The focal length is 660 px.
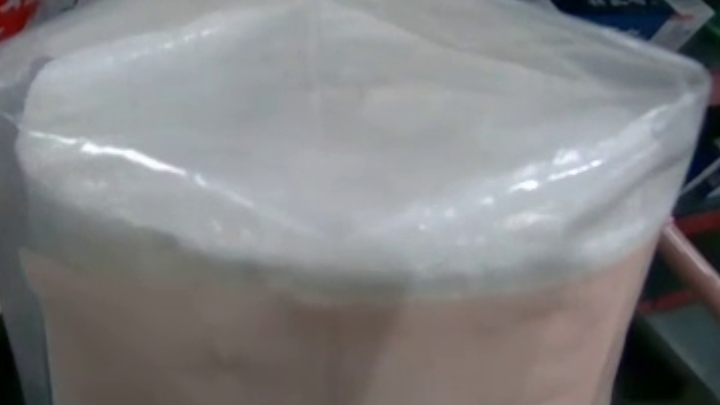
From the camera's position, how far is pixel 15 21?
1.048 ft

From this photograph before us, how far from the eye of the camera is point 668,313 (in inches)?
65.09

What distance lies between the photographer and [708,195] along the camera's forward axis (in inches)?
46.82

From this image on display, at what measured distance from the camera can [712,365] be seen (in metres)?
1.624
